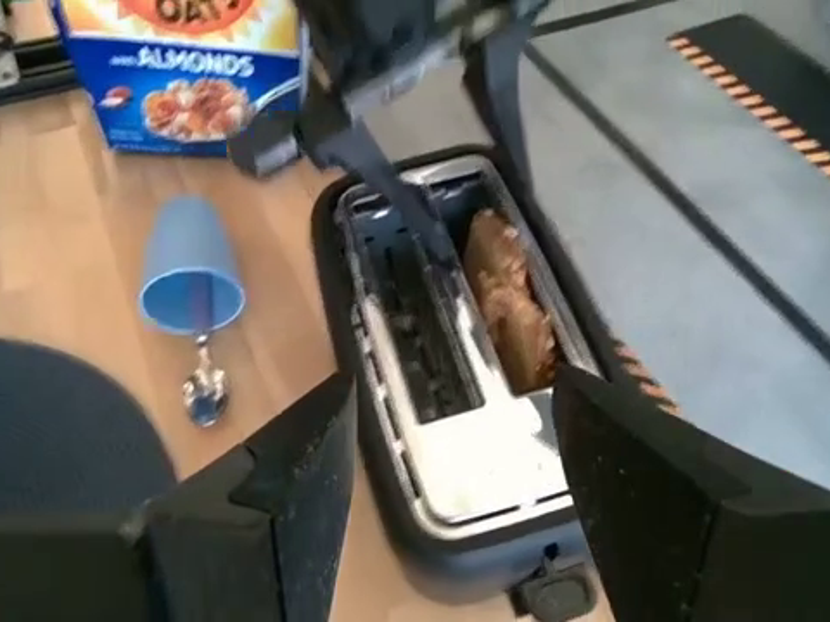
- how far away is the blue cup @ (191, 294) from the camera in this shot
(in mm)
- approx. 477mm
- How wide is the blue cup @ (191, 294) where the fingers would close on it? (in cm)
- approx. 6.6cm
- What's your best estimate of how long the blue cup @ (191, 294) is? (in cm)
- approx. 11.5cm
